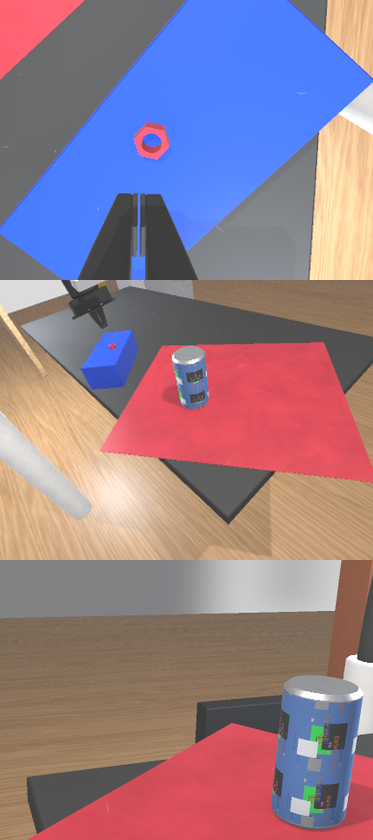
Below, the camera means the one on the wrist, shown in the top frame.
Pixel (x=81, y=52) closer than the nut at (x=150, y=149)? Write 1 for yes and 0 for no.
0
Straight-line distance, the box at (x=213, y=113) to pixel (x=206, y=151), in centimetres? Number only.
2.1
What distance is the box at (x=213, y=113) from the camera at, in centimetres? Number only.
17.6
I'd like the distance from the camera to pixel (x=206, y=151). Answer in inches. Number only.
7.2
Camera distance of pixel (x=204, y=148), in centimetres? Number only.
18.2
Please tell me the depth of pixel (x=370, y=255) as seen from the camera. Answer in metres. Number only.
1.037
